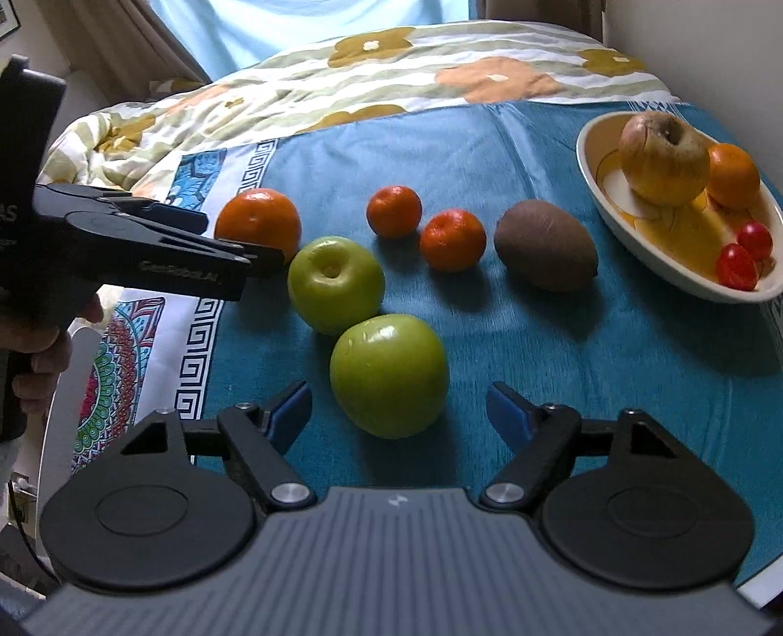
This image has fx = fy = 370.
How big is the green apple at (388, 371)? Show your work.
Physical size ≈ 5.5 cm
Edges: (375, 317), (405, 437)
Size in pixels = √((405 − 375)² + (437 − 317)²) = 124 px
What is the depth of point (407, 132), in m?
0.32
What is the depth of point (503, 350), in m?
0.19
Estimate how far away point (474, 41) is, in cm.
85.1
